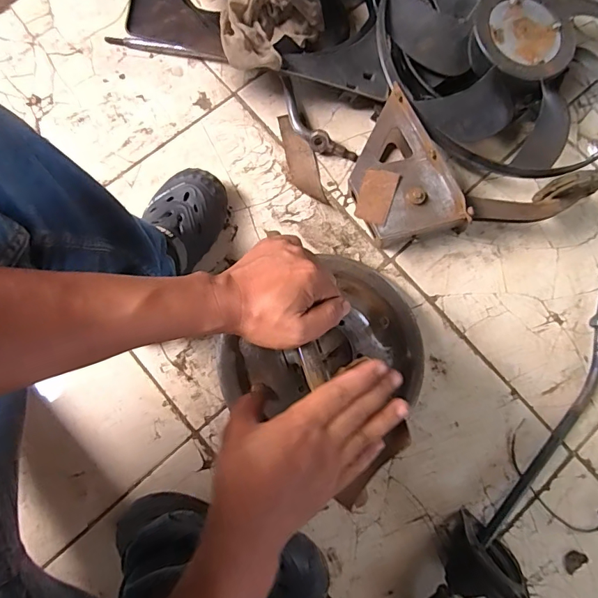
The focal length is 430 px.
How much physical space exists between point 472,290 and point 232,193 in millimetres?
423

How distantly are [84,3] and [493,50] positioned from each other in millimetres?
703

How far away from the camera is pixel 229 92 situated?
2.426 feet

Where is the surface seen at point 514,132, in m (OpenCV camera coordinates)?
(0.375, -0.291, 0.731)

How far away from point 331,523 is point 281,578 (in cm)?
10.3

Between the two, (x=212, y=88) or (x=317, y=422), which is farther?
(x=212, y=88)

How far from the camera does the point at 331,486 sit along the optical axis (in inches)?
13.00

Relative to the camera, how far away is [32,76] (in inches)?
28.53

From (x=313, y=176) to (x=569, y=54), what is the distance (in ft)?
1.433

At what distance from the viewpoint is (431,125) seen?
0.643 m

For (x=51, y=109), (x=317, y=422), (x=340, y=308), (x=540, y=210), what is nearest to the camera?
(x=317, y=422)

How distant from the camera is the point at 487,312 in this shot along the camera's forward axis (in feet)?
2.255

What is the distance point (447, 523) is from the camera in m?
0.636

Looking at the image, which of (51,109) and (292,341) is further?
(51,109)

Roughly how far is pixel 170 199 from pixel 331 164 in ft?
0.894

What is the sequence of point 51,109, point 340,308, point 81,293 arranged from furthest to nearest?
point 51,109 → point 340,308 → point 81,293

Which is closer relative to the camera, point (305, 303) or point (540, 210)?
point (305, 303)

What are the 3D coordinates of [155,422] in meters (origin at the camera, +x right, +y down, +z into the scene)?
(-0.210, 0.178, 0.645)

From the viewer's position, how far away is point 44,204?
334 mm

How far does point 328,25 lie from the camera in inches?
28.53

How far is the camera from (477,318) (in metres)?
0.686

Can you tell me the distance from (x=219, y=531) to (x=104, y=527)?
43.1 cm

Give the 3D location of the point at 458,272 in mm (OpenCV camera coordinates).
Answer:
(261, -44, 698)
